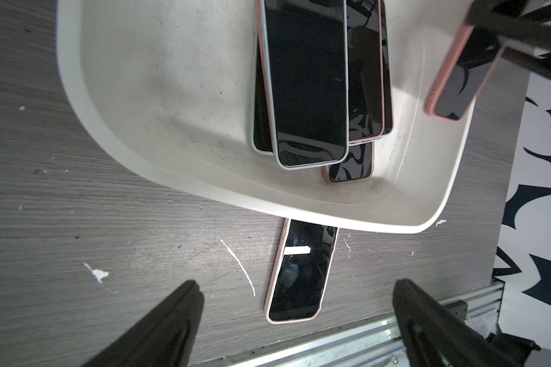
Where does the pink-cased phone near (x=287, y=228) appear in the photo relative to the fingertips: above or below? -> Above.
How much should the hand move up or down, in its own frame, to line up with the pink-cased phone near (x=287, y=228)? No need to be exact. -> Down by 7 cm.
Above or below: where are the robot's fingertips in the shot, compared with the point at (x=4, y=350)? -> Above.
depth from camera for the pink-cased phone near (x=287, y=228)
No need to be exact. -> 24 cm.
